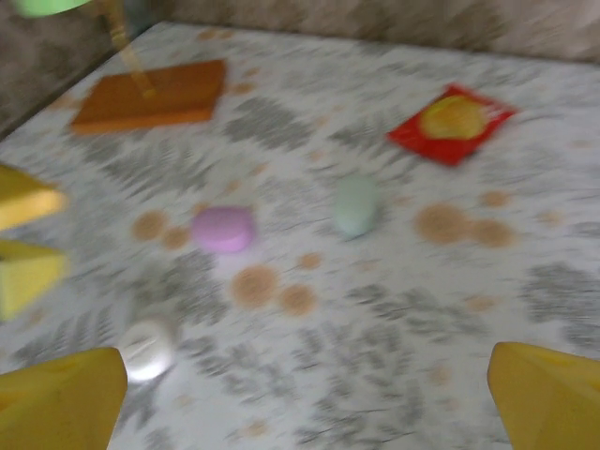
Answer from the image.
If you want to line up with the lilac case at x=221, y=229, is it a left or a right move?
Left for the lilac case at x=221, y=229.
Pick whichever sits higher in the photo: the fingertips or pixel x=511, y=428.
In the photo, the fingertips appear higher than pixel x=511, y=428.
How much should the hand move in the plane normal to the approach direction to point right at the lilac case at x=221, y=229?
Move the gripper 7.2 cm to the left and 7.2 cm down.
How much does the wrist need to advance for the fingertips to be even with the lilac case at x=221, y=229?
22.9 cm ahead.
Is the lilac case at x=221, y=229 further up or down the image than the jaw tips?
The lilac case at x=221, y=229 is further up in the image.
